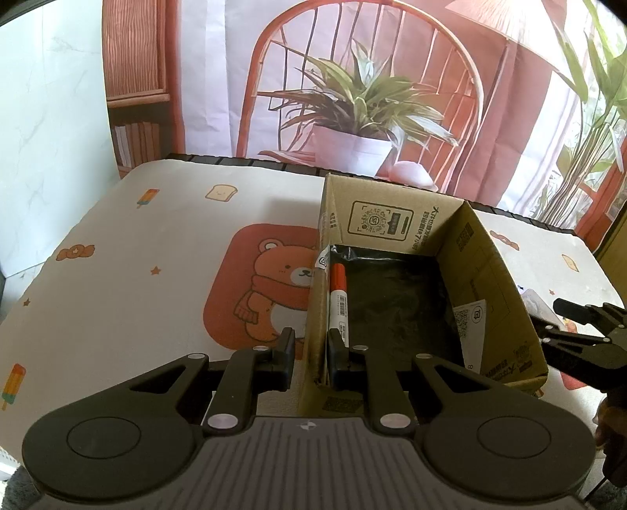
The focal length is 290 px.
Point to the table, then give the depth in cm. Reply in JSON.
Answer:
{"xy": [118, 275], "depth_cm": 27.7}

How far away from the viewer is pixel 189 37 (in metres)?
0.354

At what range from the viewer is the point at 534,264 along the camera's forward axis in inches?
15.15

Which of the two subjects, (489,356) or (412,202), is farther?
(412,202)

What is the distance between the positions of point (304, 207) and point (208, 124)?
0.877 feet

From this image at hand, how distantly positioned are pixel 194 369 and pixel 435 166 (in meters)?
0.530

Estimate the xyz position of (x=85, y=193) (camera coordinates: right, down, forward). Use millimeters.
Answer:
(-678, -217, 670)

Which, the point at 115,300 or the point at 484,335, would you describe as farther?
the point at 115,300

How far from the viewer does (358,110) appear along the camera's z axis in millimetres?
435

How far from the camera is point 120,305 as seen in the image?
0.251 m

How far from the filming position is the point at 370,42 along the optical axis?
0.349 m

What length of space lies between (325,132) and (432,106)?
194mm

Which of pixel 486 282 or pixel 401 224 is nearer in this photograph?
pixel 486 282

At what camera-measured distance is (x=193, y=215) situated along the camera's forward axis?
14.43 inches

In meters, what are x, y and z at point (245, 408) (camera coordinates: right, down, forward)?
(-0.015, 0.034, 0.062)

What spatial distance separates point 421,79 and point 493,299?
378mm

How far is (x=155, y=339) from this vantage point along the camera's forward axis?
233mm

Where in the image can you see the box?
(318,314)

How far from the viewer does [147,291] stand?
0.882ft
